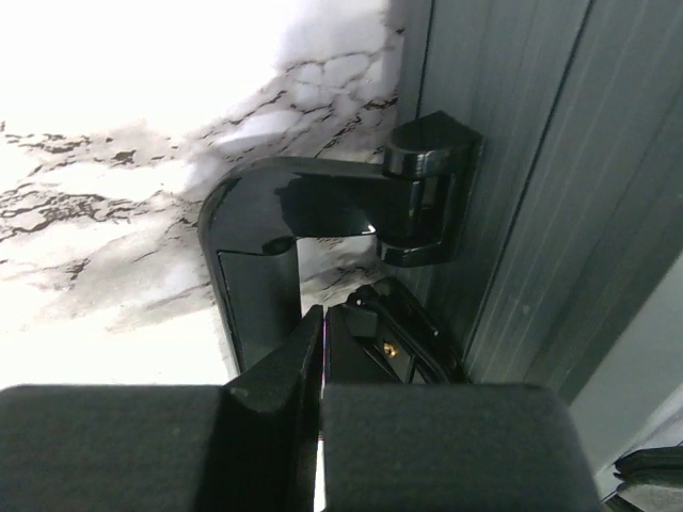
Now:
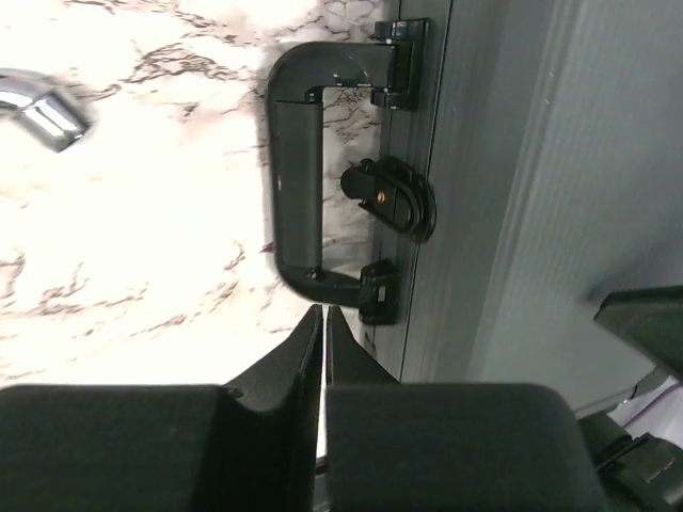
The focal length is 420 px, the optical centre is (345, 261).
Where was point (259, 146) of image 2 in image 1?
[204, 285]
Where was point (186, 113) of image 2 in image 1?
[72, 276]
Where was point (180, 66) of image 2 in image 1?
[41, 217]
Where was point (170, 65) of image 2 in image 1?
[20, 219]
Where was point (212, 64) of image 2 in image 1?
[101, 201]
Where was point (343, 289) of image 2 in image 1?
hidden
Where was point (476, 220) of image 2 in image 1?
hidden
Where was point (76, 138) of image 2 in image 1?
out of view
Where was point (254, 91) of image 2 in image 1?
[182, 220]
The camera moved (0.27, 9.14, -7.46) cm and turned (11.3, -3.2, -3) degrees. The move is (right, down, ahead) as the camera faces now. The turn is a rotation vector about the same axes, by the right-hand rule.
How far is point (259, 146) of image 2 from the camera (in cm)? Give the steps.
In image 1: (204, 285)
Lens distortion: small
With the camera's turn undone = (204, 285) rotated by (-11.3, 3.2, 3) degrees = (223, 362)
Disparity in y = 362 − 146 = 216 px
Pixels from centre = 362 − 261 = 101 px
Depth = (focal length × move down − pixels from centre × move ahead) / disparity = (420 × 9.14 − 101 × (-7.46)) / 216 = (3838.8 − (-753.46)) / 216 = 4592.26 / 216 = 21.3 cm
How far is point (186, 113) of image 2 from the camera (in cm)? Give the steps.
In image 1: (72, 276)
Lens distortion: small
With the camera's turn undone = (72, 276) rotated by (-11.3, 3.2, 3) degrees = (96, 345)
Disparity in y = 345 − 113 = 232 px
Pixels from centre = 345 − 261 = 84 px
Depth = (focal length × move down − pixels from centre × move ahead) / disparity = (420 × 9.14 − 84 × (-7.46)) / 232 = (3838.8 − (-626.64)) / 232 = 4465.44 / 232 = 19.2 cm
